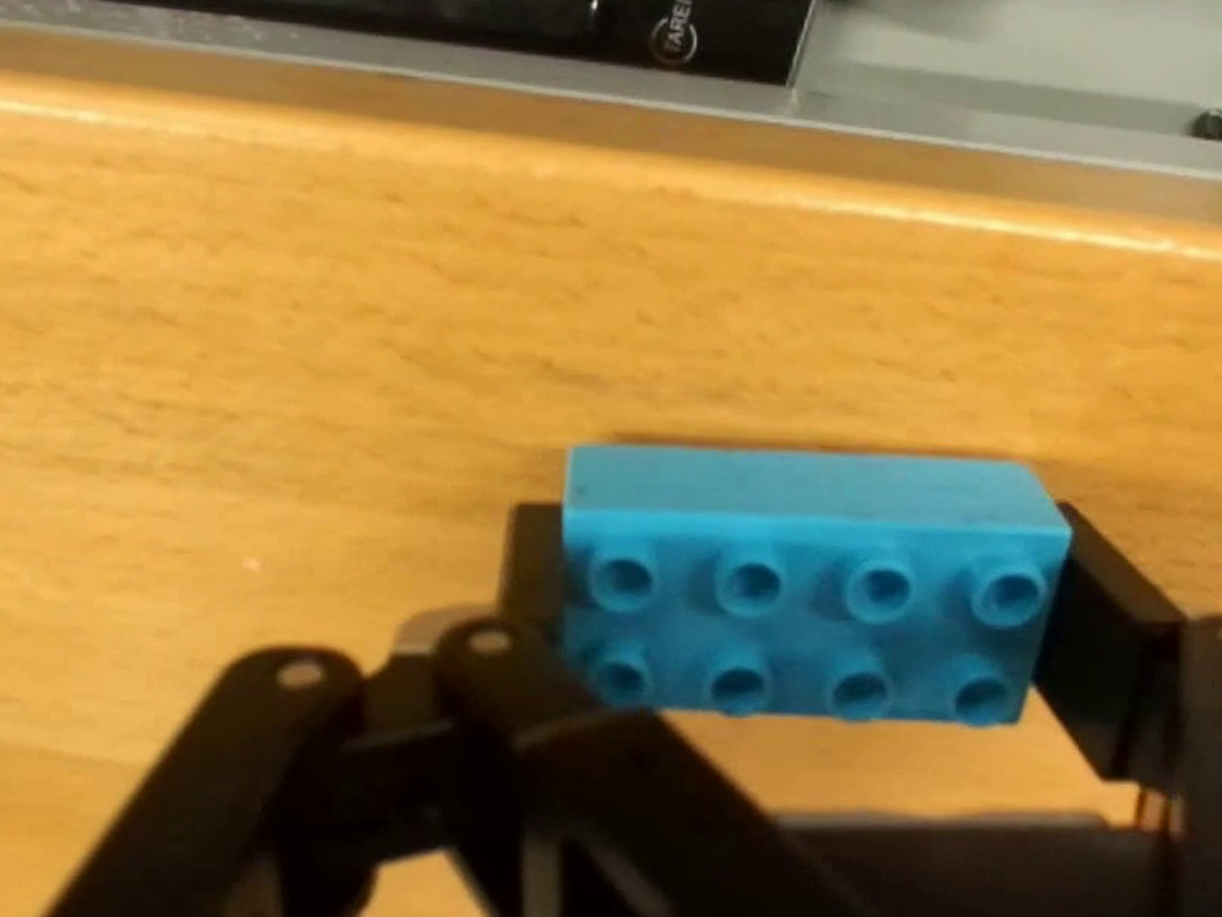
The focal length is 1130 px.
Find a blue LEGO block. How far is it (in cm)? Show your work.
Pixel: (812, 584)
Edge pixels: (563, 573), (1054, 595)
Apparent span = √((1054 - 563)² + (595 - 573)²) = 491 px
Actual span ≈ 6.4 cm
Depth = focal length · actual span / apparent span = 1130 · 6.4 / 491 = 14.7 cm
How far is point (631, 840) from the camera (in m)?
0.084
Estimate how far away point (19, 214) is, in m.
0.154
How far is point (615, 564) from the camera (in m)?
0.148
